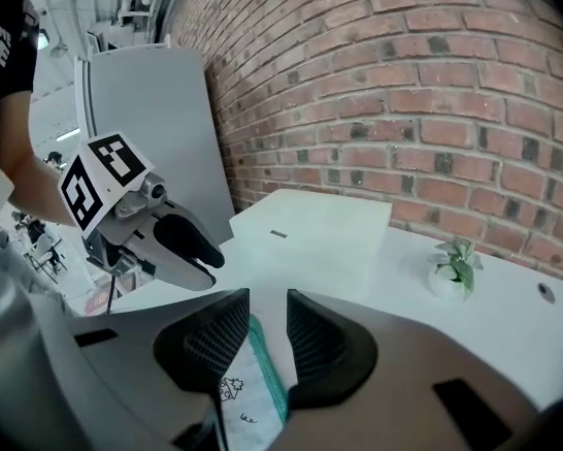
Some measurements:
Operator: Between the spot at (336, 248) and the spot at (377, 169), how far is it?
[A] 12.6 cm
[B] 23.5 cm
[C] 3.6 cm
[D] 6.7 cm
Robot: [B]
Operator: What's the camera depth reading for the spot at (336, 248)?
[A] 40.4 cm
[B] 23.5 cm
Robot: [B]
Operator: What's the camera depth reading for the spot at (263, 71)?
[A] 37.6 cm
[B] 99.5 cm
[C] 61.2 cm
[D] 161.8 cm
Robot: [A]
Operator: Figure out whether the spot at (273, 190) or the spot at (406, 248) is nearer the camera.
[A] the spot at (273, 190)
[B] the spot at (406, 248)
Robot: [B]
